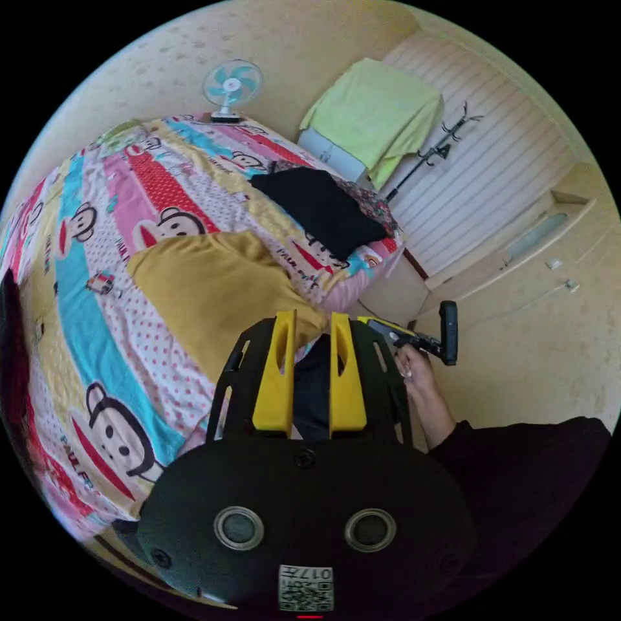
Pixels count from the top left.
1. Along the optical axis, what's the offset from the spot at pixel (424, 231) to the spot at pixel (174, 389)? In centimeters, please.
Roughly -152.0cm.
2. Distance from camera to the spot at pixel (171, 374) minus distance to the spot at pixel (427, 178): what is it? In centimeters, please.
Around -104.8cm, I think.
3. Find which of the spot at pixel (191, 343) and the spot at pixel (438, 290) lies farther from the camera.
The spot at pixel (438, 290) is deeper.
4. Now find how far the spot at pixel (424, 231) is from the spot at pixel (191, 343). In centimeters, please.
Close to 231.8cm.
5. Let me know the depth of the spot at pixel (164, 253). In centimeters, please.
Maybe 27.5cm.
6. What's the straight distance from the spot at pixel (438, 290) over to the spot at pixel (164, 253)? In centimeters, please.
That's roughly 241.6cm.
